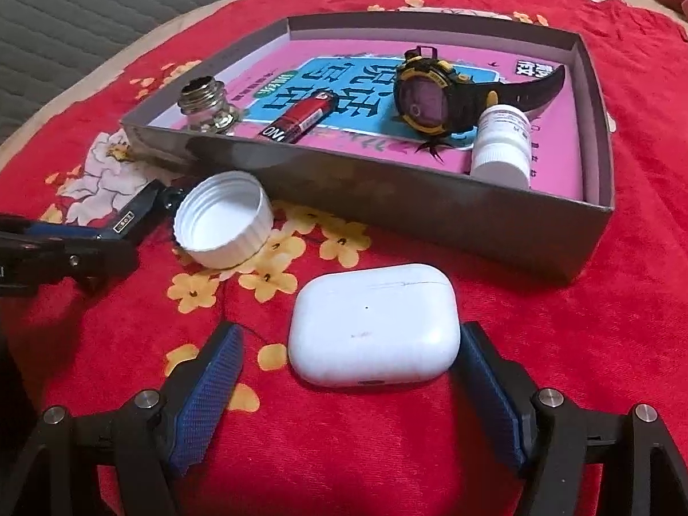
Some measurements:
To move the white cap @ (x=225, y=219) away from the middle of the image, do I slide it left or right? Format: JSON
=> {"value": "left"}
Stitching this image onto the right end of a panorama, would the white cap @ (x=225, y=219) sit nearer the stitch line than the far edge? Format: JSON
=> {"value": "yes"}
